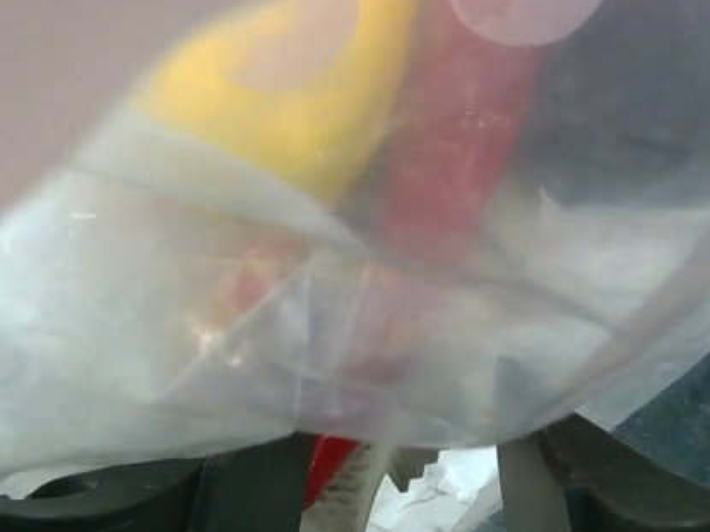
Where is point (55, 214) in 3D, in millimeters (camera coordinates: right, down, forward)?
(-80, -14, 189)

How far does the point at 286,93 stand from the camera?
7.69 inches

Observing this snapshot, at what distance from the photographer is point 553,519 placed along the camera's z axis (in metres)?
0.076

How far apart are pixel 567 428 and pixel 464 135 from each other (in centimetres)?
12.2

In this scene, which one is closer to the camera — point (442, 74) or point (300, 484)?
point (300, 484)

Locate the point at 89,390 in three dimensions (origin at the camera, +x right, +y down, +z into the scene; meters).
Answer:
(-0.069, 0.033, 0.183)

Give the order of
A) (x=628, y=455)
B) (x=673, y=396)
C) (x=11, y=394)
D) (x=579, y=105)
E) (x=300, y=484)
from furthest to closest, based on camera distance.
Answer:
(x=673, y=396)
(x=579, y=105)
(x=11, y=394)
(x=300, y=484)
(x=628, y=455)

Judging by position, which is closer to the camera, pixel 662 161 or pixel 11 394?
pixel 11 394

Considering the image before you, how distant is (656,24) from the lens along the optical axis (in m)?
0.212

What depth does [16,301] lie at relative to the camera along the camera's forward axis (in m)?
0.185

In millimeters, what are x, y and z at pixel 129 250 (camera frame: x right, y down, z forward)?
(-59, -4, 184)

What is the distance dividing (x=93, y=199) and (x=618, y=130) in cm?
15.9

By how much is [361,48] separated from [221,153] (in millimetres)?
51

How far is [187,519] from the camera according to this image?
74mm

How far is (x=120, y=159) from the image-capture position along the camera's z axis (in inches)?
7.57

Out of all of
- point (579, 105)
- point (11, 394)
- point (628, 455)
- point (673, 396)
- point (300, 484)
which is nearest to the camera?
point (628, 455)

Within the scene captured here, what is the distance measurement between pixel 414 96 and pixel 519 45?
0.037m

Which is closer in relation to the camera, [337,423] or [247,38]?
[337,423]

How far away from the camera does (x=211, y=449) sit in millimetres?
92

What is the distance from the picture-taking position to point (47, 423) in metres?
0.186

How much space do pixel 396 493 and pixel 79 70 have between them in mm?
170

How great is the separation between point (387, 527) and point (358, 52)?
0.162 meters

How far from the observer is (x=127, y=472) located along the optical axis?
83 millimetres
